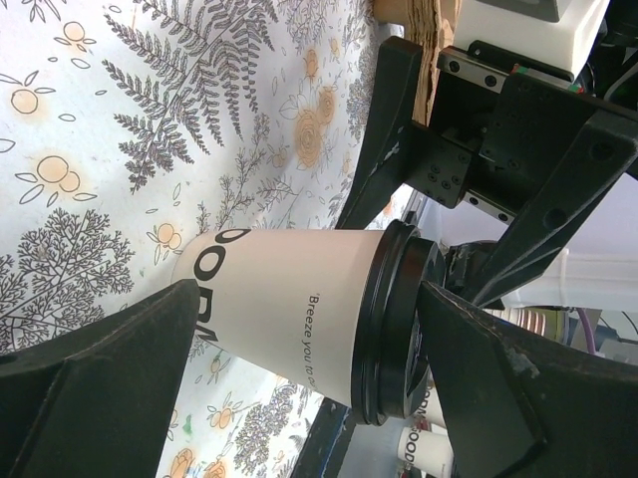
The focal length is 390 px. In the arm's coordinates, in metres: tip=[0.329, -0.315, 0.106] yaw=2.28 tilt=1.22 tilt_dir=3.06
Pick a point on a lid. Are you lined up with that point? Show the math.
Lid: pixel (394, 329)
Spot straight below the gripper: (150, 266)
Error right in the image ≈ 0.006 m
Error up in the image ≈ -0.012 m
Image right, in the arm's axes = (cos(yaw), sin(yaw)) = (cos(2.28), sin(2.28)) = (-0.651, 0.759)
Image up, in the arm's axes = (-sin(yaw), cos(yaw)) = (-0.759, -0.651)
Move = error right × image right + error up × image up = 0.006 × (-0.651, 0.759) + (-0.012) × (-0.759, -0.651) = (0.005, 0.012) m
Goal = tip + move = (0.329, -0.315) + (0.005, 0.012) = (0.334, -0.303) m
Distance to move = √(0.005² + 0.012²) = 0.013 m
Lined up (within 0.02 m)? 0.013 < 0.02, so yes
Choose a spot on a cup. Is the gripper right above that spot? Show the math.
Cup: pixel (289, 309)
Spot straight below the gripper: (150, 266)
Error right in the image ≈ 0.005 m
Error up in the image ≈ -0.011 m
Image right, in the arm's axes = (cos(yaw), sin(yaw)) = (cos(2.28), sin(2.28)) = (-0.651, 0.759)
Image up, in the arm's axes = (-sin(yaw), cos(yaw)) = (-0.759, -0.651)
Move = error right × image right + error up × image up = 0.005 × (-0.651, 0.759) + (-0.011) × (-0.759, -0.651) = (0.005, 0.011) m
Goal = tip + move = (0.329, -0.315) + (0.005, 0.011) = (0.334, -0.304) m
Distance to move = √(0.005² + 0.011²) = 0.012 m
Lined up (within 0.02 m)? 0.012 < 0.02, so yes
